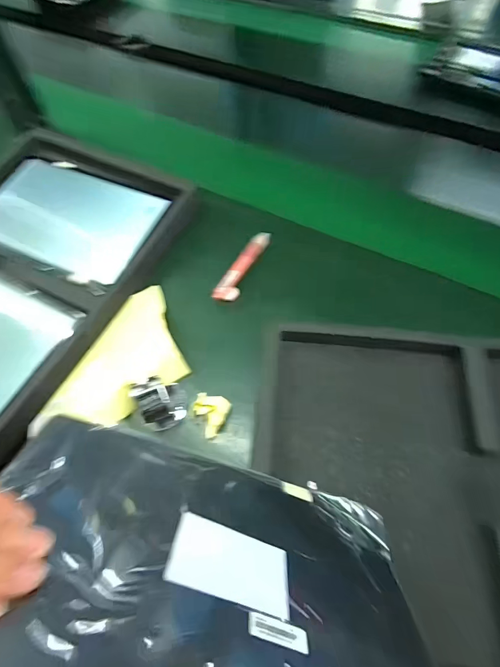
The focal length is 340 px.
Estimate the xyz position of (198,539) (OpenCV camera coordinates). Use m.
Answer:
(-0.030, 0.118, 0.195)

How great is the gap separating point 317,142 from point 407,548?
48.45 inches

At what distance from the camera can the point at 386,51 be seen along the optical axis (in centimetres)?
89.2

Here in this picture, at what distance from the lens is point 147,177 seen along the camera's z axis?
0.52 meters

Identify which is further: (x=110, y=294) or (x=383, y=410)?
(x=110, y=294)

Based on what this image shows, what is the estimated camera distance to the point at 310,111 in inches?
42.07

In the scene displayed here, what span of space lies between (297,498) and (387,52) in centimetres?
111.2

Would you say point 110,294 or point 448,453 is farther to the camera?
point 110,294

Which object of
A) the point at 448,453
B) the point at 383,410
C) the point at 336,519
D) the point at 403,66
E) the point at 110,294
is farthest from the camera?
the point at 403,66

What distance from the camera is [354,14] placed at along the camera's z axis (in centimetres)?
98.0

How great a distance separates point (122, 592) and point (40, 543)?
0.155 feet

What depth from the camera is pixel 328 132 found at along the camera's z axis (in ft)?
3.76

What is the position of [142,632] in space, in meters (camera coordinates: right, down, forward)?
(-0.051, 0.141, 0.161)

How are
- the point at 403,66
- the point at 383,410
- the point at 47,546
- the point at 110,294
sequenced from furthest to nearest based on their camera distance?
the point at 403,66 > the point at 110,294 > the point at 383,410 > the point at 47,546

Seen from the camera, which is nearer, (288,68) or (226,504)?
(226,504)

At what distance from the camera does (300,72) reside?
3.389ft

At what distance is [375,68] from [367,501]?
3.587 feet

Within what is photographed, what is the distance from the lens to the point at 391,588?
0.734 feet

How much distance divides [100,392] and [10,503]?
0.20 m

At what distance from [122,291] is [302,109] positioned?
979mm

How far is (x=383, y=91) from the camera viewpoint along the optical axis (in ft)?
3.08

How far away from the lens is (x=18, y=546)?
0.15 meters

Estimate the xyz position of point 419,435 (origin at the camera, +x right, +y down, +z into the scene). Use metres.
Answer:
(0.165, 0.100, 0.334)
